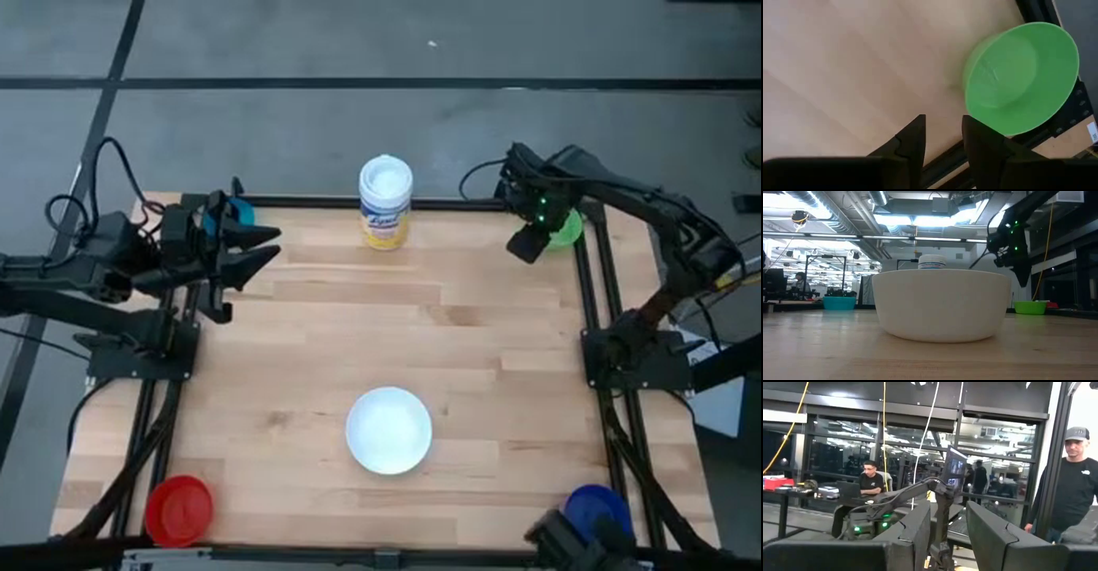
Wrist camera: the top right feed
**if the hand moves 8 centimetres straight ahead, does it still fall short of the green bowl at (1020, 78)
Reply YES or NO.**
YES.

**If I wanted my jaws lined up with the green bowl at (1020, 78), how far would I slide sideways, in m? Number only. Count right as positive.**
0.102

